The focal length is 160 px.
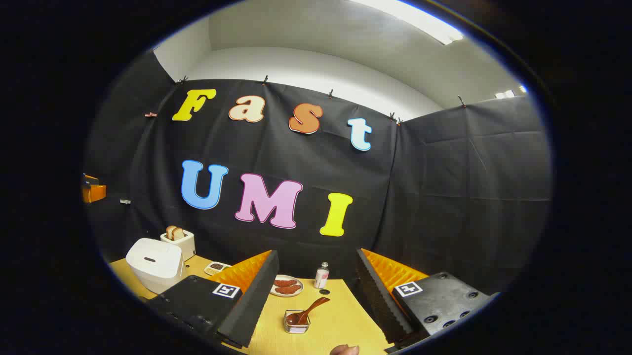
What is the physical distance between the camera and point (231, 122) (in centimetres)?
82.9

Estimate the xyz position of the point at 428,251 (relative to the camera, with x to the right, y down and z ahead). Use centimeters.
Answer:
(59.2, 42.2, 60.1)

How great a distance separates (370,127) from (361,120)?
9.2 centimetres

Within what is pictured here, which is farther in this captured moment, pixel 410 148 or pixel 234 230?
pixel 410 148

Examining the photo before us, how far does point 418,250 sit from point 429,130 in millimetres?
839

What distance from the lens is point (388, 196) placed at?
1018 millimetres

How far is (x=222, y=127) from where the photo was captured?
812 millimetres

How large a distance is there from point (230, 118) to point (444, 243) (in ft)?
4.755

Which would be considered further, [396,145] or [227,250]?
[396,145]

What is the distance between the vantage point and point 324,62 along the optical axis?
112.5cm

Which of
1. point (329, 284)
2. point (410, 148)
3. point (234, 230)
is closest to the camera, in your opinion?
point (329, 284)

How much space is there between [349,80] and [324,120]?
65.2 cm

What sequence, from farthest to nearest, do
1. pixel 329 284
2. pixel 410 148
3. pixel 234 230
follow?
pixel 410 148
pixel 234 230
pixel 329 284

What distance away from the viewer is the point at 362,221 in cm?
96.7

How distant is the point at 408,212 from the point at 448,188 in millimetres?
305

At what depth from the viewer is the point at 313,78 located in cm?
101.7

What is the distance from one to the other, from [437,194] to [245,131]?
1.183 meters

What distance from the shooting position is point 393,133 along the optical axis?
3.597 feet

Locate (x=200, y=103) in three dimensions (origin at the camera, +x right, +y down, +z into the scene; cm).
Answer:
(-80.5, -61.0, 74.9)

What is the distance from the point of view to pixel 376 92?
1.192m

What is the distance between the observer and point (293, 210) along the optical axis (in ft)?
2.899

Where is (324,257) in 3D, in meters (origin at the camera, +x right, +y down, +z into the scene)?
(0.052, 0.545, 0.891)

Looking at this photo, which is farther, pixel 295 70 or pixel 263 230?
pixel 295 70
